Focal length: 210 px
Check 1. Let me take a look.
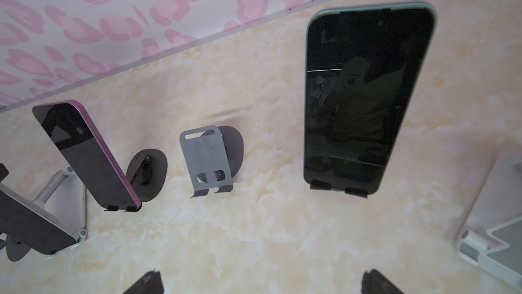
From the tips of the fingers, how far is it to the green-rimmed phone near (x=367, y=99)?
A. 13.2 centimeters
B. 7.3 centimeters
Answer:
A
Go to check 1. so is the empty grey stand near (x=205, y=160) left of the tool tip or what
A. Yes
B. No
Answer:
A
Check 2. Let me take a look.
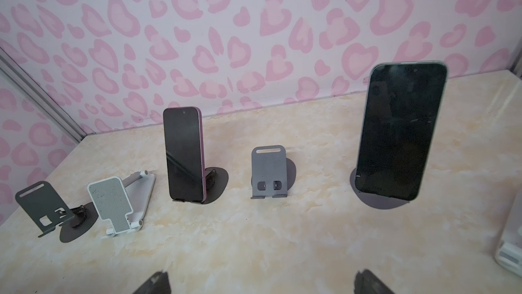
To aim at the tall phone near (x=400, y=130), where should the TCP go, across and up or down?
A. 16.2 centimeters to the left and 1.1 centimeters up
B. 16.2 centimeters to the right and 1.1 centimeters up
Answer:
B
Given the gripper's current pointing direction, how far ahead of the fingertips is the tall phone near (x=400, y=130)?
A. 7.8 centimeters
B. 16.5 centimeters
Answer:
B
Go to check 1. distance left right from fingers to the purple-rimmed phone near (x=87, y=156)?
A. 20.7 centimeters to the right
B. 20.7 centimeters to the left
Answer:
B
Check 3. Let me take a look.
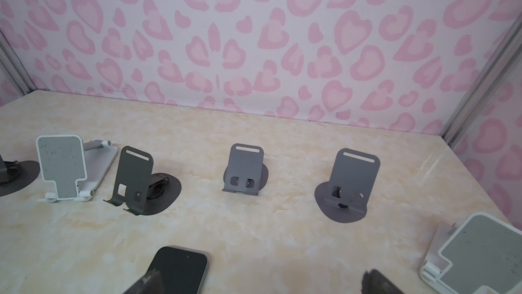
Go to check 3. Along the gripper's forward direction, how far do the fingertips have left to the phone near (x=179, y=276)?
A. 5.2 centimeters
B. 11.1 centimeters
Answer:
B
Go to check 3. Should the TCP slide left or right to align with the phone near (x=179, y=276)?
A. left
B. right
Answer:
A
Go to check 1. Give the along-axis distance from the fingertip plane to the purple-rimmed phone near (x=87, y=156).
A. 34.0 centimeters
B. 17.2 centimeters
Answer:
B
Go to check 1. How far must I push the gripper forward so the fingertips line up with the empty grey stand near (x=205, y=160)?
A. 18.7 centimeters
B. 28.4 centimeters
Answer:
A
